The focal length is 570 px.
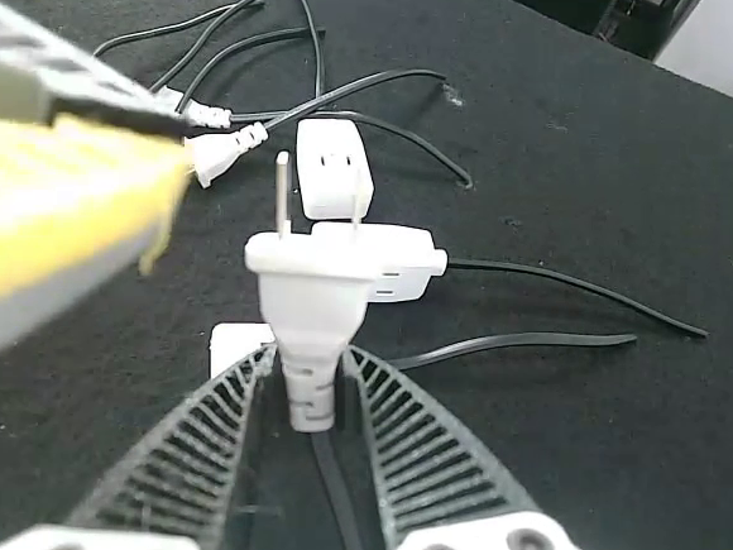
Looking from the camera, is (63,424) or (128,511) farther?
(63,424)

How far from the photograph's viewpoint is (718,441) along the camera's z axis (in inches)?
9.29

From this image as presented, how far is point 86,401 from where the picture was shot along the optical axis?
19.9 centimetres

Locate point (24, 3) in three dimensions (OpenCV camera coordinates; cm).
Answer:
(-18.6, -14.8, 30.8)

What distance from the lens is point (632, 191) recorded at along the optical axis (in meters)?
0.308

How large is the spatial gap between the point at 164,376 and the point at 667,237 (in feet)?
0.814

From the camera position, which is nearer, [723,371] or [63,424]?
[63,424]

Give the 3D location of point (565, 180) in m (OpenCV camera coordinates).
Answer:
(0.104, -0.050, 0.305)

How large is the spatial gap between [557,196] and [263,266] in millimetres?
228

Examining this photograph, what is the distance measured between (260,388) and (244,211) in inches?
6.27

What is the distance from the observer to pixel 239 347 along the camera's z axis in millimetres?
199

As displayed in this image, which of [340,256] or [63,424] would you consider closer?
[340,256]

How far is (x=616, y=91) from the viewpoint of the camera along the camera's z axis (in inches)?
13.96

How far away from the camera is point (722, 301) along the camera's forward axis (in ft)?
0.911

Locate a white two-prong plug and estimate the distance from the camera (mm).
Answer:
(320, 267), 106 mm

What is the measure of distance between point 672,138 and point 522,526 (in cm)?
32.5

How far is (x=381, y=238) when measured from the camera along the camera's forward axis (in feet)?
0.743

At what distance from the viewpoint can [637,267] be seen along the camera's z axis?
0.920 ft
